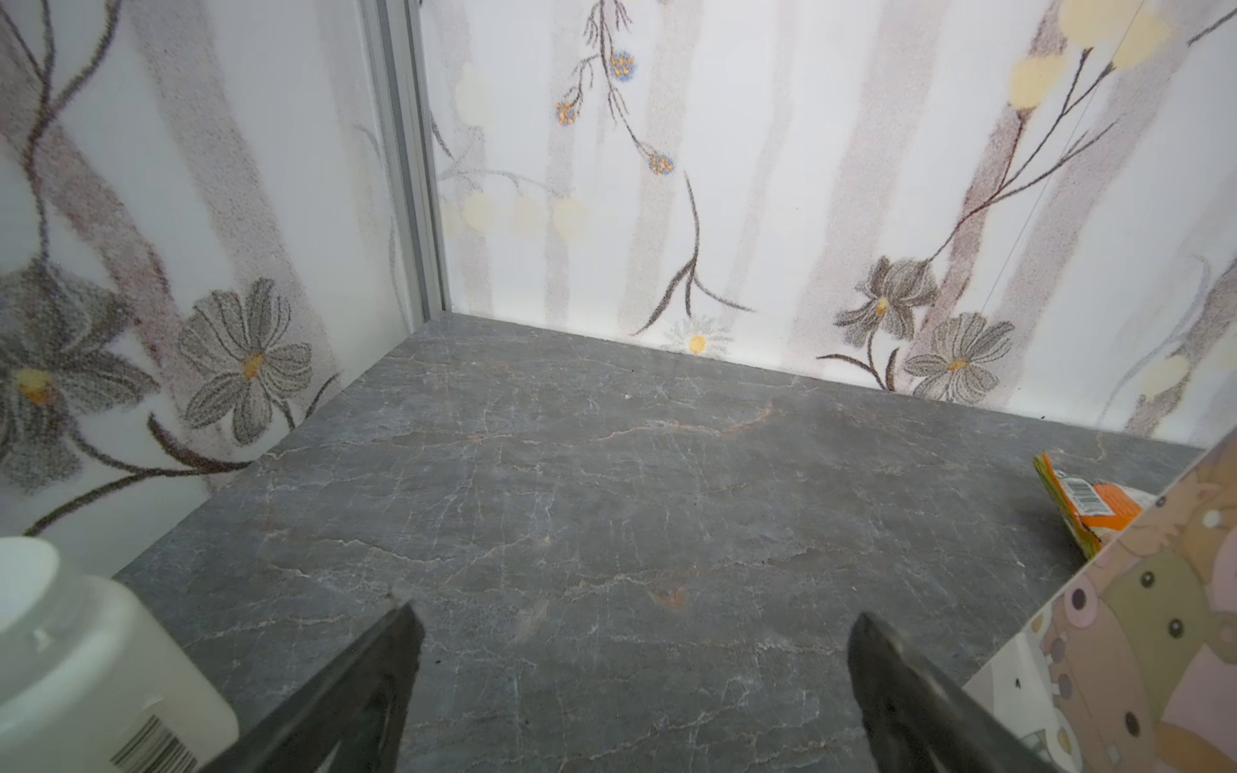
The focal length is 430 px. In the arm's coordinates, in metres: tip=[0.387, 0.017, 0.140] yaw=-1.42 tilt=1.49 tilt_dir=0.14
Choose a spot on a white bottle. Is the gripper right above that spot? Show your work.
White bottle: pixel (131, 688)
Where the gripper would land: below the image
Gap right in the image: about -0.139 m
Gap up in the image: about 0.012 m
Image right, in the arm's axes = (cos(yaw), sin(yaw)) = (cos(-1.42), sin(-1.42)) = (0.150, -0.989)
Image up, in the arm's axes = (-sin(yaw), cos(yaw)) = (0.989, 0.150)
Move = gap right * image right + gap up * image up = -0.139 * (0.150, -0.989) + 0.012 * (0.989, 0.150) = (-0.009, 0.139) m
Goal = tip + move = (0.387, 0.017) + (-0.009, 0.139) = (0.378, 0.156) m
Distance to move = sqrt((-0.009)^2 + 0.139^2) = 0.139 m
Lined up (within 0.02 m)? 0.139 >= 0.02, so no
